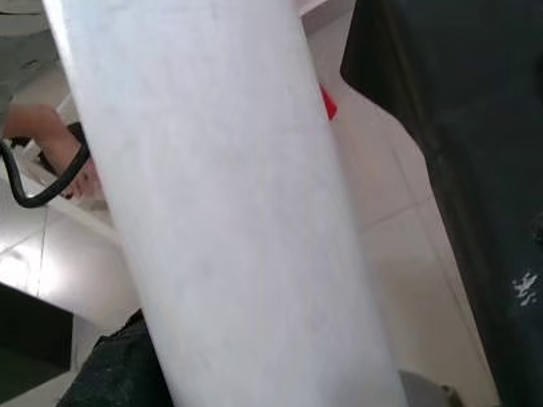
Tell me the distance between pixel (220,80) and the leg located at (236,247).
19 millimeters
how far is it pixel (116,355) to pixel (87,79)
38 millimeters
Please tell me the depth of the leg located at (236,247) as seen from the camera.
63 millimeters
If you measured from the camera, would pixel (475,64) or pixel (116,355) be closer?
pixel (116,355)
Pixel (274,39) is how far from the camera?
68 millimeters
